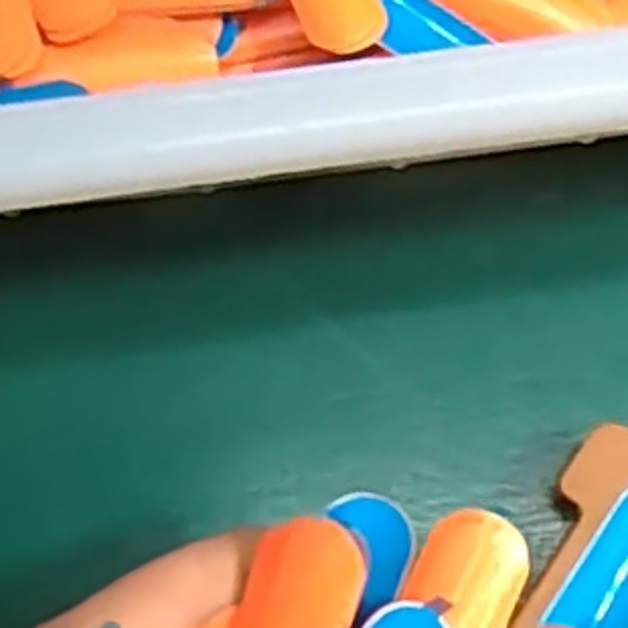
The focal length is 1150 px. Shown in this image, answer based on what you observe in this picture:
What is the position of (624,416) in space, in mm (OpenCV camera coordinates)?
(62, 20, 224)

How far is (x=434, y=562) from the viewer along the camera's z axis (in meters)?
0.17

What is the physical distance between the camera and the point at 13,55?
231mm

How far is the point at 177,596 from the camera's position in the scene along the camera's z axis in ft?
0.56

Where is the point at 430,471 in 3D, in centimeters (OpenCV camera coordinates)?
(2.3, 3.1, 22.5)

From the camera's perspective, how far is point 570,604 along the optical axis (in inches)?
7.88

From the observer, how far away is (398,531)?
0.544 ft

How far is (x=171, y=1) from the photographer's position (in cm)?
23.6

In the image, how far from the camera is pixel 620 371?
0.23 metres

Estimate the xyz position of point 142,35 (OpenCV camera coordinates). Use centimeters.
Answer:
(-3.4, -5.6, 23.5)

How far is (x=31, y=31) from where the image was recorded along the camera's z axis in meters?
0.23

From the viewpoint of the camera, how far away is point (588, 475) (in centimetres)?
20.6
